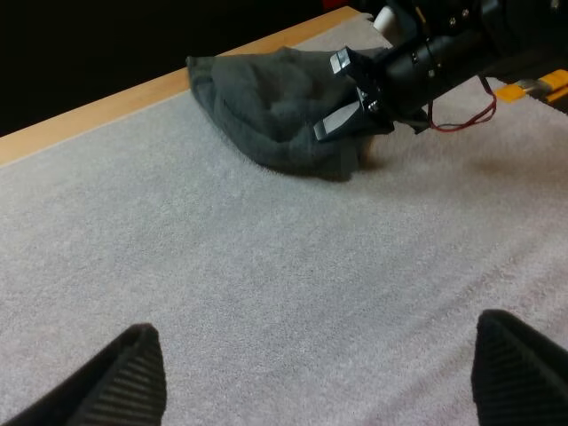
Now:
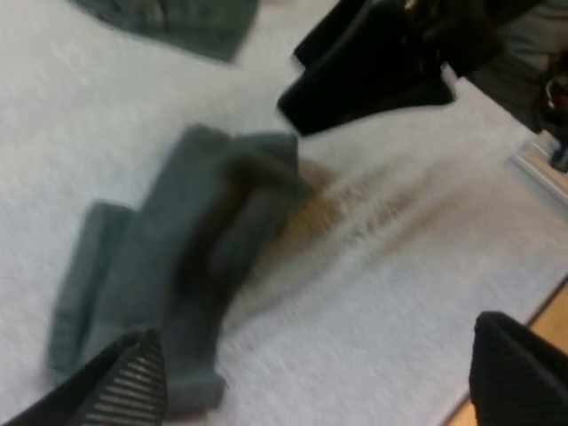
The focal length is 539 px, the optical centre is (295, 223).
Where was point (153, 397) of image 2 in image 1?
on the gripper
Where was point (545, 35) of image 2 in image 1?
out of view
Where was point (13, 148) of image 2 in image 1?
[184, 269]
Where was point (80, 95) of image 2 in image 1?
[234, 214]
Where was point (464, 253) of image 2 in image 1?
out of view
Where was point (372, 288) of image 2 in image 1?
hidden
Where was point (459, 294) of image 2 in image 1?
out of view
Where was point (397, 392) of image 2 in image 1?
out of view
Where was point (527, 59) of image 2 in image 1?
out of view
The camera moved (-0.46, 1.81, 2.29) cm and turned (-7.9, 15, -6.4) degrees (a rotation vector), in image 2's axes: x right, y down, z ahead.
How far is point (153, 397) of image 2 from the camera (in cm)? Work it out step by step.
Same point in image 1: it moves with the camera, so can't triangulate
Depth by eye ≈ 9.6 cm
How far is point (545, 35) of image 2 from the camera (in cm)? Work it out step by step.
Same point in image 1: out of view, so can't triangulate
Depth by eye ≈ 114.4 cm
